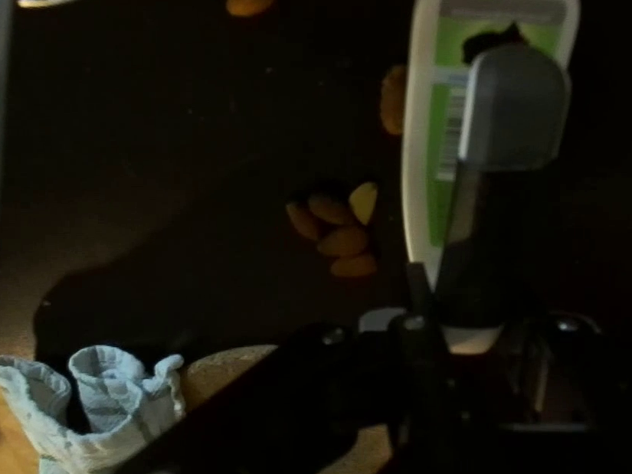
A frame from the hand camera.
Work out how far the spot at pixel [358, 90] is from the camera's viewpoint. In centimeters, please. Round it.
About 18 centimetres.
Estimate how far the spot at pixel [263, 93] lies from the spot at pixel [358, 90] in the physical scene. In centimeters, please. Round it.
About 3 centimetres.
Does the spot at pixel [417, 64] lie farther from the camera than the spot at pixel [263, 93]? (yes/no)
No.
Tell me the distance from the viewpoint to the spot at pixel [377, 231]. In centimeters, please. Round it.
About 21 centimetres.
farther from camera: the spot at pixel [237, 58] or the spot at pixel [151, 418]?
The spot at pixel [151, 418].
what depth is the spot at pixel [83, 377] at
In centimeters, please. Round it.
About 26 centimetres.
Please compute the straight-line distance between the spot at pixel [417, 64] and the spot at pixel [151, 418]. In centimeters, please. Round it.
About 19 centimetres.
